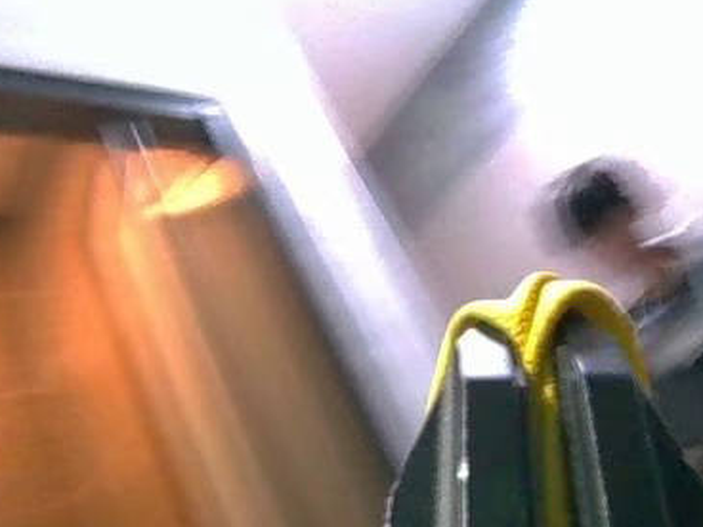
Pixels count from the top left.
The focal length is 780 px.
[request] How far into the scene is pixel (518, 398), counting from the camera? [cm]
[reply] Roughly 7.9 cm
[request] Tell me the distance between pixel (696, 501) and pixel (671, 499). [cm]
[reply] Roughly 0.3 cm
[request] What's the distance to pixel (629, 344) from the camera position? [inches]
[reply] Roughly 3.6 in
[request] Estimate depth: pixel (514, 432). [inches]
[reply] Roughly 3.0 in
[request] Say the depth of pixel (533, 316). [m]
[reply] Roughly 0.093 m
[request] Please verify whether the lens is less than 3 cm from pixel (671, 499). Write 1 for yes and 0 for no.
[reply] 0
